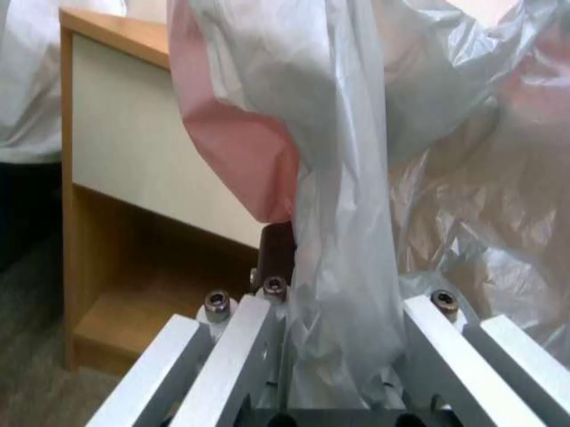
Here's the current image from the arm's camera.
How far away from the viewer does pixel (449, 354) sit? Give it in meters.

About 0.070 meters from the camera.

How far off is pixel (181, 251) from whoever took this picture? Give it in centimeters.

70.6 centimeters.

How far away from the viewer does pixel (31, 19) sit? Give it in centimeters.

Depth: 35.7 centimeters.

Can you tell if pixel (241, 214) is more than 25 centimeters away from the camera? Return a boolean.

true

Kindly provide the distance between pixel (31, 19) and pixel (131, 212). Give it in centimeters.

Just about 29.1 centimeters.

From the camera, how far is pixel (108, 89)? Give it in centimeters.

34.0 centimeters.

